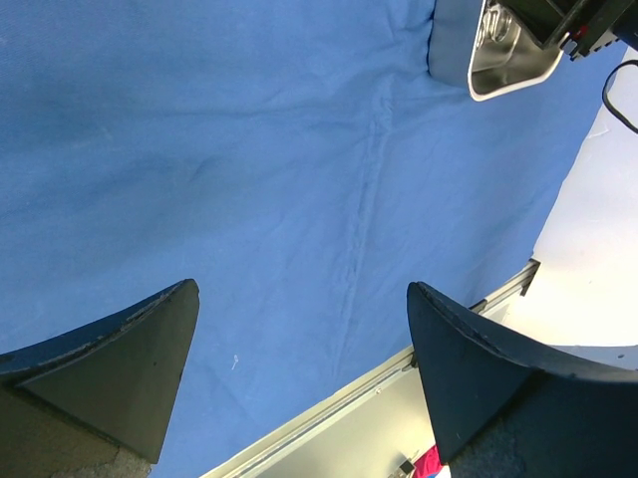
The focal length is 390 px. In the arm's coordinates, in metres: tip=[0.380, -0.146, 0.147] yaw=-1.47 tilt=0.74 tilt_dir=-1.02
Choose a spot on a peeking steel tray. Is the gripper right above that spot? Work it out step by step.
Peeking steel tray: pixel (503, 69)
Going straight down, the gripper lands at: (175, 179)
Gap right in the picture ~ 0.334 m
Gap up in the picture ~ 0.027 m
Picture right, in the arm's axes = (cos(yaw), sin(yaw)) = (cos(-1.47), sin(-1.47)) = (0.101, -0.995)
Picture up, in the arm's axes = (-sin(yaw), cos(yaw)) = (0.995, 0.101)
Move = gap right * picture right + gap up * picture up = 0.334 * (0.101, -0.995) + 0.027 * (0.995, 0.101) = (0.061, -0.330) m
Target = tip + move = (0.380, -0.146) + (0.061, -0.330) = (0.441, -0.476) m
Distance to move = sqrt(0.061**2 + (-0.330)**2) = 0.336 m
Lined up (within 0.02 m)? 0.336 >= 0.02, so no
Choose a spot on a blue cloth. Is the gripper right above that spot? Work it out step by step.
Blue cloth: pixel (271, 151)
Going straight down, the gripper lands at: (175, 179)
Gap right in the picture ~ 0.067 m
Gap up in the picture ~ 0.001 m
Picture right, in the arm's axes = (cos(yaw), sin(yaw)) = (cos(-1.47), sin(-1.47)) = (0.101, -0.995)
Picture up, in the arm's axes = (-sin(yaw), cos(yaw)) = (0.995, 0.101)
Move = gap right * picture right + gap up * picture up = 0.067 * (0.101, -0.995) + 0.001 * (0.995, 0.101) = (0.008, -0.067) m
Target = tip + move = (0.380, -0.146) + (0.008, -0.067) = (0.388, -0.213) m
Distance to move = sqrt(0.008**2 + (-0.067)**2) = 0.067 m
Lined up (within 0.02 m)? 0.067 >= 0.02, so no
